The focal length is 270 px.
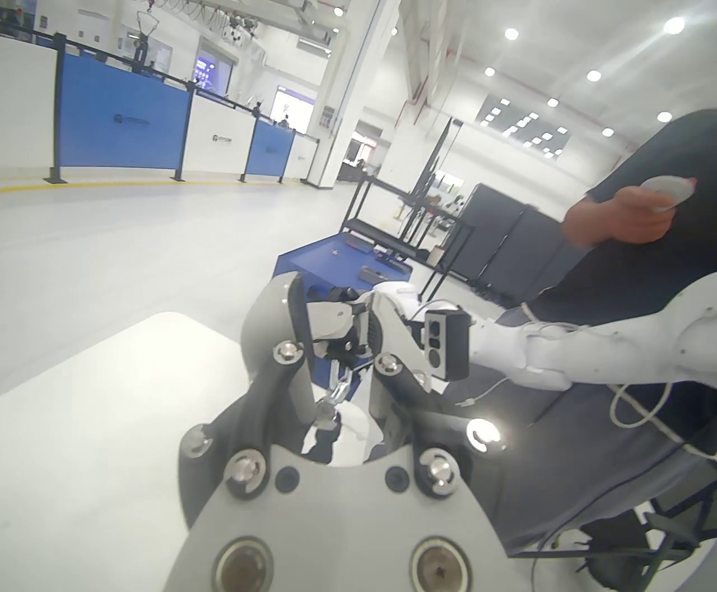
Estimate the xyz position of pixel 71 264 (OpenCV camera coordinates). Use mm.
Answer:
(-1689, -194, 1534)

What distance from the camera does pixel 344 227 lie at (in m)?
1.82

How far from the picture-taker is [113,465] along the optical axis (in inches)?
14.76

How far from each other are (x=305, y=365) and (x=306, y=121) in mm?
7161

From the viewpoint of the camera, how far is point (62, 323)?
1.20 metres

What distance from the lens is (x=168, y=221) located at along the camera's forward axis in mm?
2485

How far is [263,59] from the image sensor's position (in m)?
5.57

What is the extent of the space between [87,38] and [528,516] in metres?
6.13

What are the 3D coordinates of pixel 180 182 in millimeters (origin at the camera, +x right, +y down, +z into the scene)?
(-2269, -1534, 3525)

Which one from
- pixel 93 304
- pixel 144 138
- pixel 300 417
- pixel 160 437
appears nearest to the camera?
pixel 300 417

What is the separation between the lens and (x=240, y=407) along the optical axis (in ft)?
0.25

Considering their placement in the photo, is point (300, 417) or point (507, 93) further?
point (507, 93)

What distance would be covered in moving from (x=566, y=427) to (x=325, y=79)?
6.93 meters

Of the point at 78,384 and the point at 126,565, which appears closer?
the point at 126,565

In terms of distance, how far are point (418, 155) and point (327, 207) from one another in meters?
2.85

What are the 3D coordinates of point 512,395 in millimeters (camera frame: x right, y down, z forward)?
(367, 221, 583)

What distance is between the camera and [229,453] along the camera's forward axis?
6.4cm

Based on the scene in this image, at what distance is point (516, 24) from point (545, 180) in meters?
3.00

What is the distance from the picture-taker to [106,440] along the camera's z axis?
39.6 centimetres

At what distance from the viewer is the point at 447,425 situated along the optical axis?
72mm

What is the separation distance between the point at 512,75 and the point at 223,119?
21.175 feet

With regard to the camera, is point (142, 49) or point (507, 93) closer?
point (142, 49)

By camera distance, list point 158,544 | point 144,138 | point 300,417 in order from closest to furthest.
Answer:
point 300,417 < point 158,544 < point 144,138
